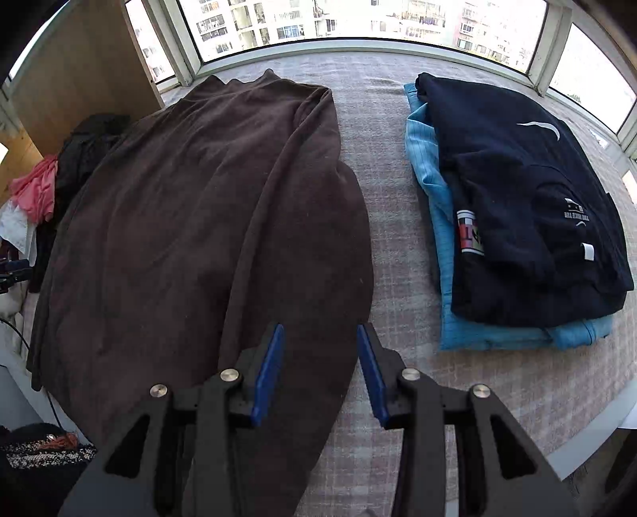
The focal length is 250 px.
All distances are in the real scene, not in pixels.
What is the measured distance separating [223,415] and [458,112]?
0.260 metres

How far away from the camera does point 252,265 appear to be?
163 mm

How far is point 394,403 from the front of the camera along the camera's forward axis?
0.067m

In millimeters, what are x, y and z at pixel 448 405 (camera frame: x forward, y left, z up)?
(63, -43, -47)

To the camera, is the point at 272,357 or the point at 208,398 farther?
the point at 272,357

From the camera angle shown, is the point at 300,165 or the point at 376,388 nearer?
the point at 376,388

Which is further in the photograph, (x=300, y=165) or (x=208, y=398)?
(x=300, y=165)

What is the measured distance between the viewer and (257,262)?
16.5 cm

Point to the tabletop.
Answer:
[382,222]

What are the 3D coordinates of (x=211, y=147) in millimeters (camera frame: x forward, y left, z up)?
(213, 110, 122)

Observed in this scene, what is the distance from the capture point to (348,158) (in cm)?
20.7

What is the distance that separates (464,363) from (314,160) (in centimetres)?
19.4

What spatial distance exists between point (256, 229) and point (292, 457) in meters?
0.161

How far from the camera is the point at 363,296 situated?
0.526ft

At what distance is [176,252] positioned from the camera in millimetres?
179

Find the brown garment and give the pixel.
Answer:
(198,222)

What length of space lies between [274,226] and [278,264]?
2.9 centimetres

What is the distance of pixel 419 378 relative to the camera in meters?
0.072

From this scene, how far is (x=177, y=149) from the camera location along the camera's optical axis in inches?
8.74
